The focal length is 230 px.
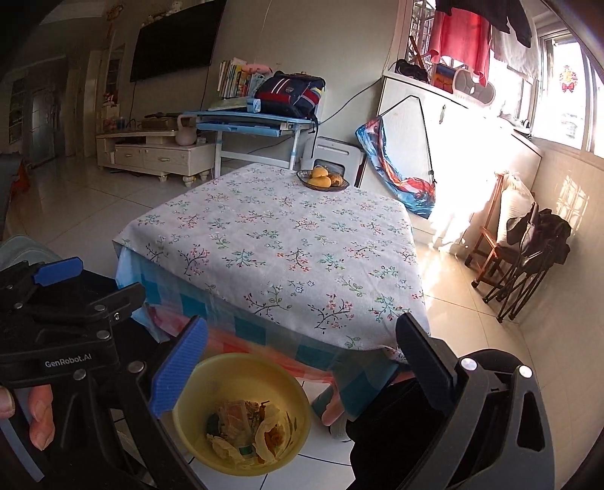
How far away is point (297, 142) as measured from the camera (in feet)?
4.507

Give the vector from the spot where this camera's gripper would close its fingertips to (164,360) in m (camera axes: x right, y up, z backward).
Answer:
(-0.051, -0.003, 0.062)

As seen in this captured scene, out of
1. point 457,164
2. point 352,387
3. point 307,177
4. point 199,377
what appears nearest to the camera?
point 352,387

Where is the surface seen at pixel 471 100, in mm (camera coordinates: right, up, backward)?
(985, 891, -847)

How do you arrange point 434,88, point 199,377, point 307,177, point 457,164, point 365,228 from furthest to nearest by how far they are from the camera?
point 457,164 → point 434,88 → point 307,177 → point 365,228 → point 199,377

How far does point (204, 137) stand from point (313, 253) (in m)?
1.714

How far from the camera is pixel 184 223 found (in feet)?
1.164

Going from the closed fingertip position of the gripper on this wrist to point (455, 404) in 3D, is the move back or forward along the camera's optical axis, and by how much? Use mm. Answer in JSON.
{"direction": "back", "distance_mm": 84}

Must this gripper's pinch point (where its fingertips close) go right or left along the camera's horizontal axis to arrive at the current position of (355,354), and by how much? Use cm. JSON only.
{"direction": "right", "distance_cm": 7.5}

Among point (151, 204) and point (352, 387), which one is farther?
point (151, 204)

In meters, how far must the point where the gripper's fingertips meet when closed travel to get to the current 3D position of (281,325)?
0.165

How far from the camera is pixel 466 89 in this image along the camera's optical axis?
99.3cm

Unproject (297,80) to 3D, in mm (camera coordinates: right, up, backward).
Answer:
(-25, 939, -1009)

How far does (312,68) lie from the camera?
1219 mm

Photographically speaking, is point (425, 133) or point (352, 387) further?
point (425, 133)

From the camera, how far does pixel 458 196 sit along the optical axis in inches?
46.24

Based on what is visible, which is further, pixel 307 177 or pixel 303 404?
pixel 307 177

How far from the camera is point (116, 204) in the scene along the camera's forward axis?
3.968ft

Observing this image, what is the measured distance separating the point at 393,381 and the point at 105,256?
3.945 feet

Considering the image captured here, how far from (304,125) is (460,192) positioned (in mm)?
1039

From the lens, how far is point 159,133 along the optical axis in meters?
1.370

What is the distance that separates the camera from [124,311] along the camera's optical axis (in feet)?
0.347

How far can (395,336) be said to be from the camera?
0.249 m

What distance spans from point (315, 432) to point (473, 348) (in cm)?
78.3

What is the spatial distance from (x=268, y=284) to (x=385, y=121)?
1243 mm

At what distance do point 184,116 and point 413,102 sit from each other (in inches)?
57.93

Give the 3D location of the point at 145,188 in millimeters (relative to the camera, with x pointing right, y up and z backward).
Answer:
(-1206, 503, -1449)
